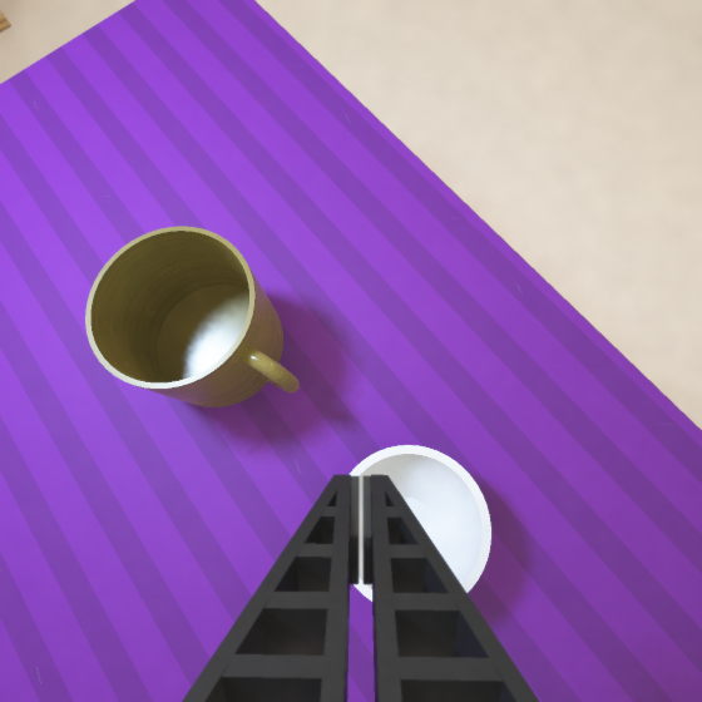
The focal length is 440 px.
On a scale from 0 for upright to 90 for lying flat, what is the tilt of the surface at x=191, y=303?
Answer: 89°.
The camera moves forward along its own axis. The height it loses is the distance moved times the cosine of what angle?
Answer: 16°.
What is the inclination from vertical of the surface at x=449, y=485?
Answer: 34°.
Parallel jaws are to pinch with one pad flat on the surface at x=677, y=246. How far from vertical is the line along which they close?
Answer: 0°.
